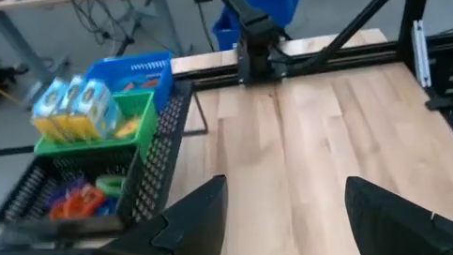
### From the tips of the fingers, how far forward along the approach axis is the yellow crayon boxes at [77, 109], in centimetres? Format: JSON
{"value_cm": 29.0}

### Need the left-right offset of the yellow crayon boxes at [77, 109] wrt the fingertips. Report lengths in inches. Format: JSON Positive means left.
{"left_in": 10.0}

